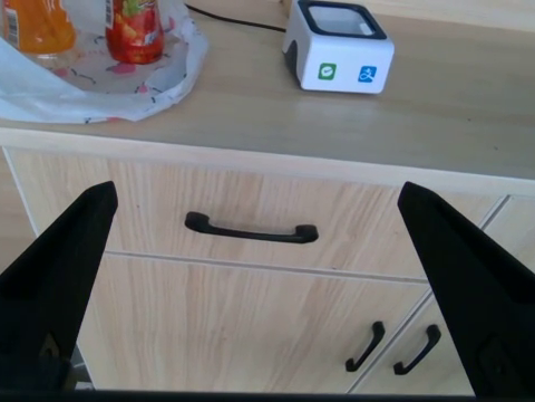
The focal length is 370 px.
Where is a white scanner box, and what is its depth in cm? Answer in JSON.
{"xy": [339, 48], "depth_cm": 37.3}
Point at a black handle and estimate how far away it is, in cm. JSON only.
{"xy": [304, 236], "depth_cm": 35.4}
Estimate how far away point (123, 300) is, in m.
0.460
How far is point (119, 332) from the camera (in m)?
0.512
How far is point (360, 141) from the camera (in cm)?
33.6
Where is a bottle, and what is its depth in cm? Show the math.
Location: (134, 31)
Endpoints: (106, 32), (163, 32)
Apparent span = 163 - 106 = 57 px
Real span ~ 6.0 cm
Distance = focal length * real span / apparent span = 370 * 6.0 / 57 = 38.9 cm
